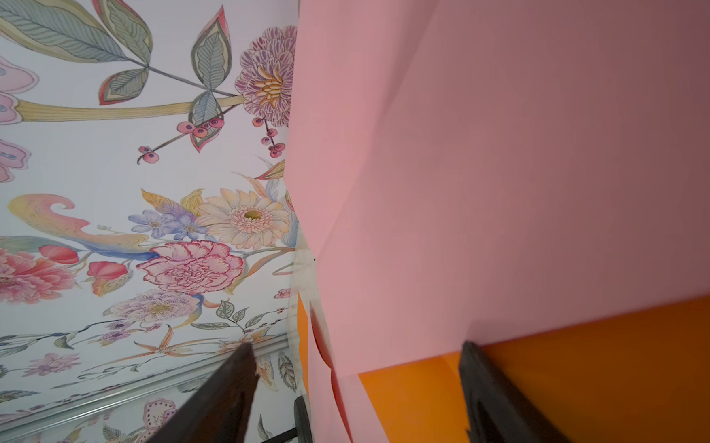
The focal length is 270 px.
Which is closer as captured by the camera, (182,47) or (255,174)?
(182,47)

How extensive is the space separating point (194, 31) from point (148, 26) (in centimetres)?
2.9

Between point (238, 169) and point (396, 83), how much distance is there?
23.9 cm

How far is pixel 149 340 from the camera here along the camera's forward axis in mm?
547

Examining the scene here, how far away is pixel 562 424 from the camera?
0.078 meters

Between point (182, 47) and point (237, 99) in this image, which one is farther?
point (237, 99)

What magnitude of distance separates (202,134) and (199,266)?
0.228m

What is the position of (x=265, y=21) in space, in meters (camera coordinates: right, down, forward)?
(-0.070, -0.147, 0.207)

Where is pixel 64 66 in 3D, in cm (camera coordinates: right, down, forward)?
(-20.5, -10.2, 18.8)

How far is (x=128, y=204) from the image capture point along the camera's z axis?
0.291 metres

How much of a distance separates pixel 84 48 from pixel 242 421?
0.248m

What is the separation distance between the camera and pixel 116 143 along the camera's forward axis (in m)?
0.239

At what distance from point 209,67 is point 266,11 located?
0.206 ft

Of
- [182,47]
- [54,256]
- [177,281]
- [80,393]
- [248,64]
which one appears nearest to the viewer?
[182,47]

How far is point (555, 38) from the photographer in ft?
0.211

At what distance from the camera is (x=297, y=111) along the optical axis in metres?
0.250

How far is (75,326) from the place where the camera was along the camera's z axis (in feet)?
1.400

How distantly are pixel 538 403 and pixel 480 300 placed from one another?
31 millimetres

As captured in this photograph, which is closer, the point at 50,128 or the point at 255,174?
the point at 50,128

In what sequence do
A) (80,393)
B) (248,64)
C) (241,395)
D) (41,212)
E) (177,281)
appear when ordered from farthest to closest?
(80,393) > (177,281) > (41,212) > (248,64) > (241,395)

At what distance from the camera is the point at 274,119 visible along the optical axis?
0.273m

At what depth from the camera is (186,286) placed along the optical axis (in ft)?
1.461

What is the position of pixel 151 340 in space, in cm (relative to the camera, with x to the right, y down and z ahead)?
(-40.1, 21.8, 55.0)
